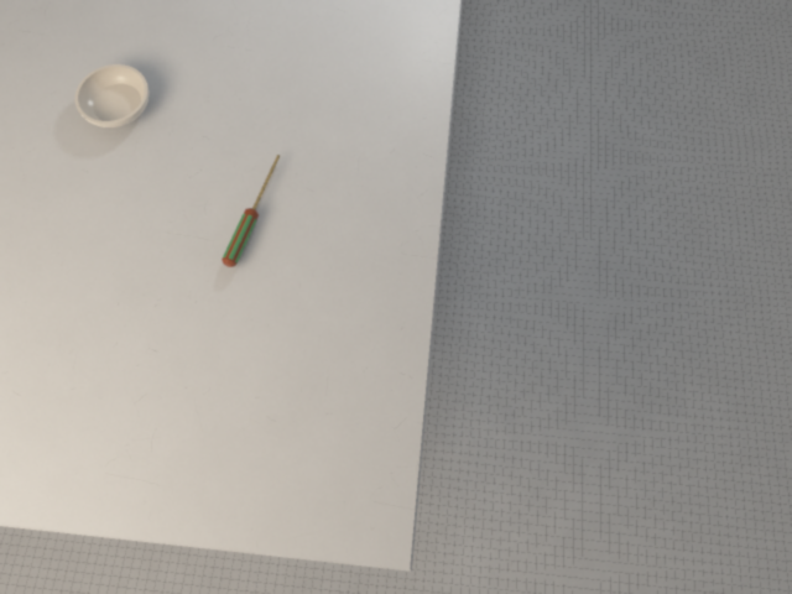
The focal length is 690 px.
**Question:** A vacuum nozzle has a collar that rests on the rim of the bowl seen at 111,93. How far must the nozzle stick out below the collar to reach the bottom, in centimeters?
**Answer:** 1.7

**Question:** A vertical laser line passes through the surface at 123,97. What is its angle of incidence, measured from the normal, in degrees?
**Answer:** 0

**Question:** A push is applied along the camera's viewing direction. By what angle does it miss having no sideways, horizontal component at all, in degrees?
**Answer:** 21

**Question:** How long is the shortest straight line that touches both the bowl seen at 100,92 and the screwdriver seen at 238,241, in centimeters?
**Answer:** 16.2

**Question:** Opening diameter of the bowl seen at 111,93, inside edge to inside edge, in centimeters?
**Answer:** 7.5

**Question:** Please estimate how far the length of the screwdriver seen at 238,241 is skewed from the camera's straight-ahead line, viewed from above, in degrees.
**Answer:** 20

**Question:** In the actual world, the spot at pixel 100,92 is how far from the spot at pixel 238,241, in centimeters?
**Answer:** 26.7

